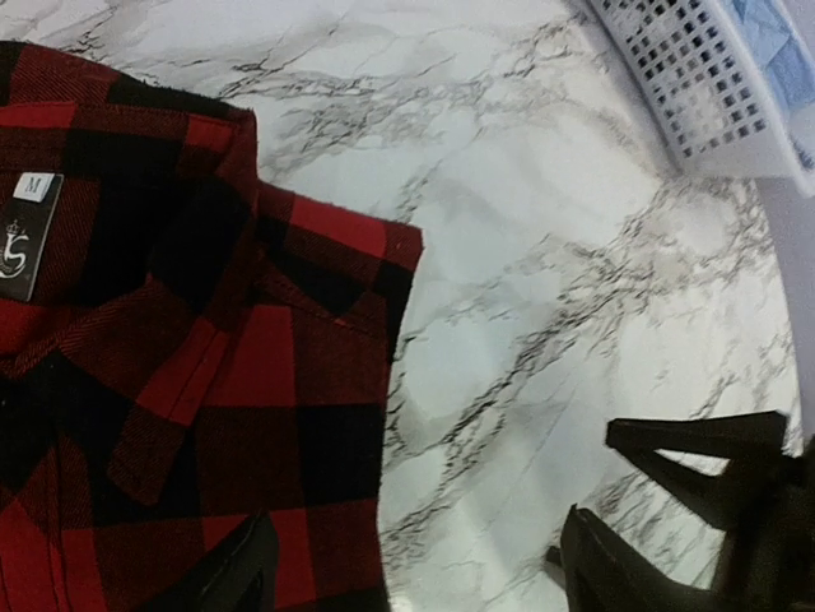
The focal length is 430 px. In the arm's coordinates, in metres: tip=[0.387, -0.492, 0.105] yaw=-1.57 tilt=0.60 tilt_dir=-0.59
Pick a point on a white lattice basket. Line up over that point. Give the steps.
White lattice basket: at (683, 47)
Spot straight below the gripper: (357, 467)
Error right in the image: about 0.198 m
Error up in the image: about 0.227 m
Image right, in the arm's axes = (cos(yaw), sin(yaw)) = (cos(-1.57), sin(-1.57)) = (0.001, -1.000)
Image up, in the arm's axes = (-sin(yaw), cos(yaw)) = (1.000, 0.001)
Move = error right * image right + error up * image up = 0.198 * (0.001, -1.000) + 0.227 * (1.000, 0.001) = (0.227, -0.198) m
Goal = tip + move = (0.387, -0.492) + (0.227, -0.198) = (0.614, -0.690) m
Length of the move = sqrt(0.227^2 + (-0.198)^2) = 0.301 m
Lined up before moving (within 0.02 m)? 0.301 >= 0.02, so no
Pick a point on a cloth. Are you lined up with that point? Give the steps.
Cloth: at (196, 353)
Spot straight below the gripper: (357, 467)
Error right in the image: about -0.056 m
Error up in the image: about 0.044 m
Image right, in the arm's axes = (cos(yaw), sin(yaw)) = (cos(-1.57), sin(-1.57)) = (0.001, -1.000)
Image up, in the arm's axes = (-sin(yaw), cos(yaw)) = (1.000, 0.001)
Move = error right * image right + error up * image up = -0.056 * (0.001, -1.000) + 0.044 * (1.000, 0.001) = (0.044, 0.056) m
Goal = tip + move = (0.387, -0.492) + (0.044, 0.056) = (0.431, -0.436) m
Length of the move = sqrt(0.044^2 + 0.056^2) = 0.071 m
Lined up (within 0.02 m)? 0.071 >= 0.02, so no
